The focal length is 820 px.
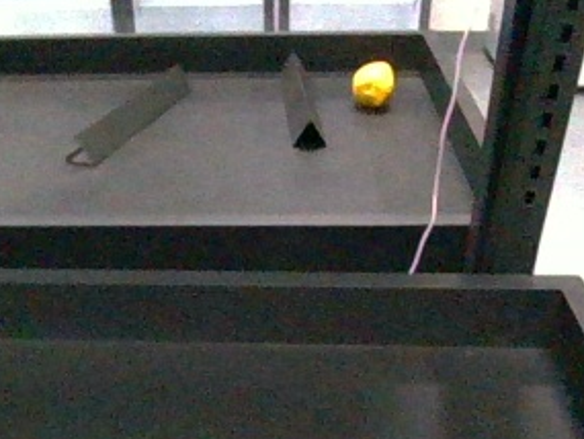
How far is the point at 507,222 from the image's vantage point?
2.647 ft

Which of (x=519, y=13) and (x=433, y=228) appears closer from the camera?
(x=519, y=13)

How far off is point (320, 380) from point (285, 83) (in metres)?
0.800

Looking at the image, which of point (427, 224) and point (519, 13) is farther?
point (427, 224)

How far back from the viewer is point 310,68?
61.71 inches

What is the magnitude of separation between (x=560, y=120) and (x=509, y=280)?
16.3cm

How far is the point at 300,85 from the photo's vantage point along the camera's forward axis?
4.586 feet

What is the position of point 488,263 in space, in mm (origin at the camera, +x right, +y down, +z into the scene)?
(198, 46, 837)

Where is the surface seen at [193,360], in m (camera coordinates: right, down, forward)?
(-0.097, 0.138, 0.791)

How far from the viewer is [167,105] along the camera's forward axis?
4.610 ft

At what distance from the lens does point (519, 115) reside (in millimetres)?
762

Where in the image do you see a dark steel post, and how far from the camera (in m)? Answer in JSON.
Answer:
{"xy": [552, 17], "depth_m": 0.704}

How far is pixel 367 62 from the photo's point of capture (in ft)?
5.135

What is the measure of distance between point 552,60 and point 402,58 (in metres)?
0.858

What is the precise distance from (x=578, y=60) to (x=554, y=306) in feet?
0.766

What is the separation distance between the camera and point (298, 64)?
4.909 feet

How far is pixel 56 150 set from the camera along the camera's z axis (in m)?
1.237
